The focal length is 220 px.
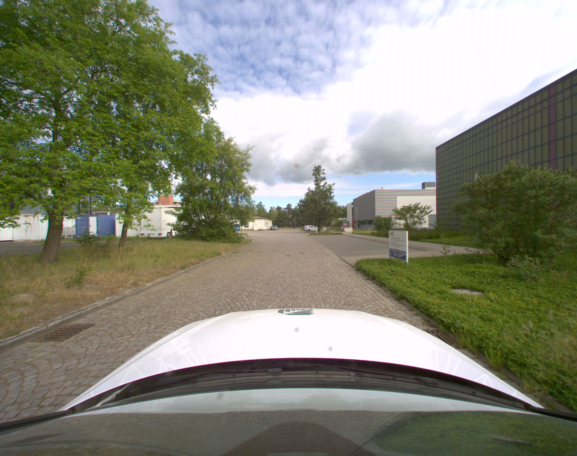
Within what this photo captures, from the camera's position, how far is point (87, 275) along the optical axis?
5047mm

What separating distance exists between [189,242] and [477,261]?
15444 millimetres

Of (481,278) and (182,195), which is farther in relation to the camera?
(182,195)

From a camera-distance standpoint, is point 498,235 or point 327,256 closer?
point 498,235

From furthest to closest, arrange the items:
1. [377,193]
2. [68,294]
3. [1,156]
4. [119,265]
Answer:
1. [377,193]
2. [119,265]
3. [1,156]
4. [68,294]

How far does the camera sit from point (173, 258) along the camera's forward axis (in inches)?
340

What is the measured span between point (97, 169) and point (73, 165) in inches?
20.4

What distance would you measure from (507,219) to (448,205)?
1847 mm

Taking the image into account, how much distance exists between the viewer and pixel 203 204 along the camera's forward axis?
14370 mm

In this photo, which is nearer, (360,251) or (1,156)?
(1,156)

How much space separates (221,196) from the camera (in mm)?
14660

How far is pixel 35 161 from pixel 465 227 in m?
13.2

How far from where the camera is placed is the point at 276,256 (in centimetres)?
1126

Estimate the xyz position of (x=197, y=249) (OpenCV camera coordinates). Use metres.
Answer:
(-5.44, 1.28, 12.34)

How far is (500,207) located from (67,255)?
1387 centimetres

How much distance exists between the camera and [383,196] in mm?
45458

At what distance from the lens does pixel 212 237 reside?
619 inches

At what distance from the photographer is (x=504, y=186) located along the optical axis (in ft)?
21.2

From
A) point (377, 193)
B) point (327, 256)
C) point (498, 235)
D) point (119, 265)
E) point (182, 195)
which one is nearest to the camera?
point (498, 235)

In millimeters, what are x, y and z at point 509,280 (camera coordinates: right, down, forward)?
(4895, 1202, 4878)

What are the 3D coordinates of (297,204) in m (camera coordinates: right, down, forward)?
(1.10, -4.50, 44.85)

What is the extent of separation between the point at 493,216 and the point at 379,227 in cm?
2822

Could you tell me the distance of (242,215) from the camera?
18.3 meters
